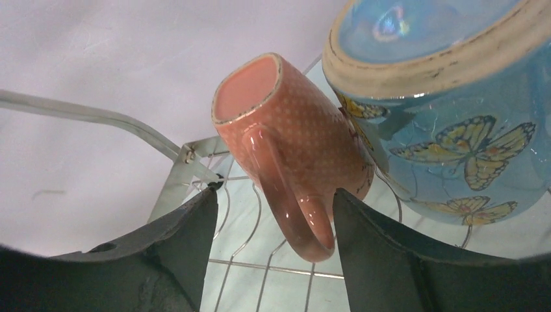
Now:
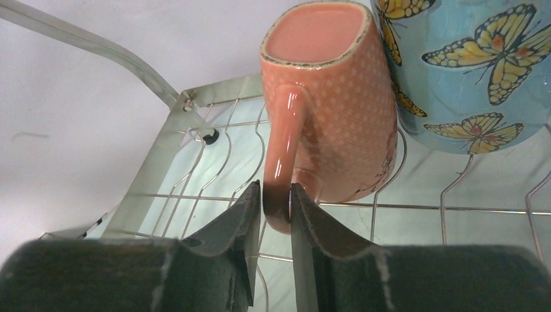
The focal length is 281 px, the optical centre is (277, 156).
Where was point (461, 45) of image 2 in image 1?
[425, 147]
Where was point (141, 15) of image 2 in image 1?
[143, 70]
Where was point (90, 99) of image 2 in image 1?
[101, 153]
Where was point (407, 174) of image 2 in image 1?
hidden
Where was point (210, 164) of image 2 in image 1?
hidden
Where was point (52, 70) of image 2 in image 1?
[64, 131]
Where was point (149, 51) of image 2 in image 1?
[153, 102]
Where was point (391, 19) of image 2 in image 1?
[353, 116]
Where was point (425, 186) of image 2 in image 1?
hidden
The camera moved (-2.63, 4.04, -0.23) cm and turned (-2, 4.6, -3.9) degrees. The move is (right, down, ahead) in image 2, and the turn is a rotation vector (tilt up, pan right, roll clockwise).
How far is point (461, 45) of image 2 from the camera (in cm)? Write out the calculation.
Same point in image 1: (425, 147)
Lens distortion: small
Corrected for the turn = (425, 147) rotated by (2, -4.6, 3.9) degrees = (398, 147)
Shift in y = 147 - 45 = 102 px
Pixels from centre = 147 - 156 = -9 px
Depth = (focal length · move down - pixels from centre · move ahead) / shift = (281 · 4.04 - (-9) · (-0.23)) / 102 = (1135.24 - 2.07) / 102 = 1133.17 / 102 = 11.1 cm
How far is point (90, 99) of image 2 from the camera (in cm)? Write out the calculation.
Same point in image 1: (101, 153)
Lens distortion: small
Corrected for the turn = (101, 153) rotated by (2, -4.6, 3.9) degrees = (69, 129)
Shift in y = 129 - 99 = 30 px
Pixels from centre = 129 - 156 = -27 px
Depth = (focal length · move down - pixels from centre · move ahead) / shift = (281 · 4.04 - (-27) · (-0.23)) / 30 = (1135.24 - 6.21) / 30 = 1129.03 / 30 = 37.6 cm
